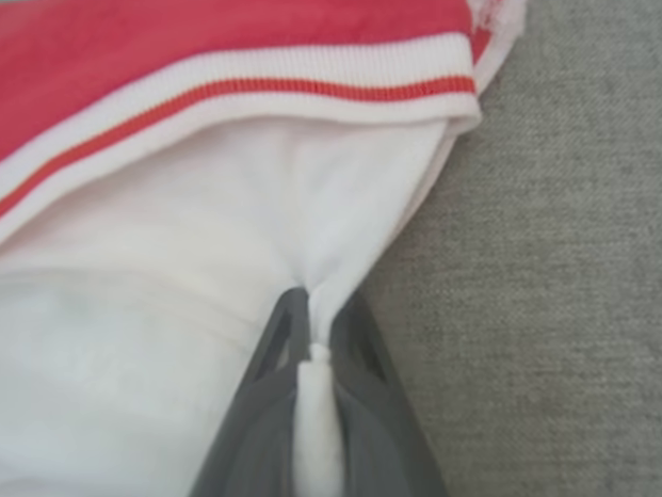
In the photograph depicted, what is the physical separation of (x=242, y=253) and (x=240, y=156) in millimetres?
19

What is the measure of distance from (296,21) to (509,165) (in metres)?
0.051

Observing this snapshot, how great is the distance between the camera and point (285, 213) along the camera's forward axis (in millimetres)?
105

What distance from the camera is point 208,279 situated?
10.5 centimetres

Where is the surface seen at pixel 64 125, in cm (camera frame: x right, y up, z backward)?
(-5.5, 2.6, -11.1)

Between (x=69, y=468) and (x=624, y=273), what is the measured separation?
110 mm

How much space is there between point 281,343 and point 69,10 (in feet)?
0.310

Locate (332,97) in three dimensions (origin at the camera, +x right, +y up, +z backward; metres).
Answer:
(0.000, 0.029, -0.101)

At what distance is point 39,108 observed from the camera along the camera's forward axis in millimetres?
115

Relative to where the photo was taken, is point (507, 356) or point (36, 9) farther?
point (36, 9)

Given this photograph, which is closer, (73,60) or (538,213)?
(538,213)

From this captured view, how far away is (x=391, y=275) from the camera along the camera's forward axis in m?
0.100

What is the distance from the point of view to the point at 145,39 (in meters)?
0.113

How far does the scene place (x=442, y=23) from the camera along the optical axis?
0.103 m

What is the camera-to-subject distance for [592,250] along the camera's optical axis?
9.5 centimetres

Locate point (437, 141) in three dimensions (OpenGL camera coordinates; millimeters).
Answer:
(20, 20, -100)

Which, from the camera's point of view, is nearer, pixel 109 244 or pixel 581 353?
pixel 581 353

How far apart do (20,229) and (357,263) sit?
0.240 ft

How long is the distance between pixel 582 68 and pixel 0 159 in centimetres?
12.5

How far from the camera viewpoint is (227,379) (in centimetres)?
9.6

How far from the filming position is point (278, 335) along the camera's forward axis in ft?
0.291
